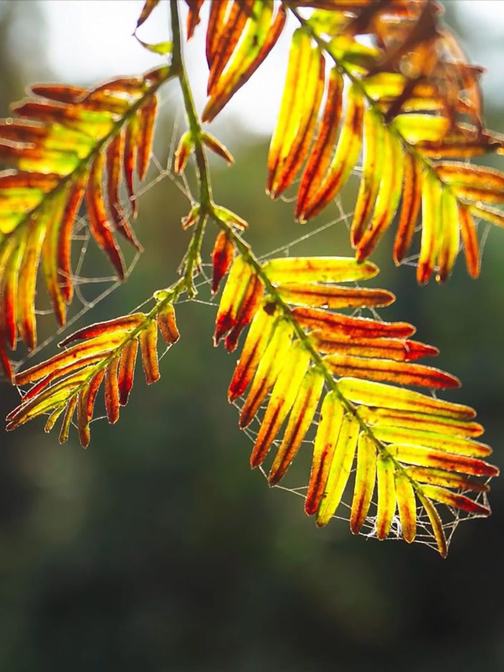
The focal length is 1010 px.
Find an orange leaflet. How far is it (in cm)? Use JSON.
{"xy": [289, 103], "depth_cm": 8.9}
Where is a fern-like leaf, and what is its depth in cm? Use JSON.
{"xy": [347, 396], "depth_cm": 10.0}
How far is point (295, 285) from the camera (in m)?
0.098
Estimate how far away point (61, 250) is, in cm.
9.2
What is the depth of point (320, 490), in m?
0.098
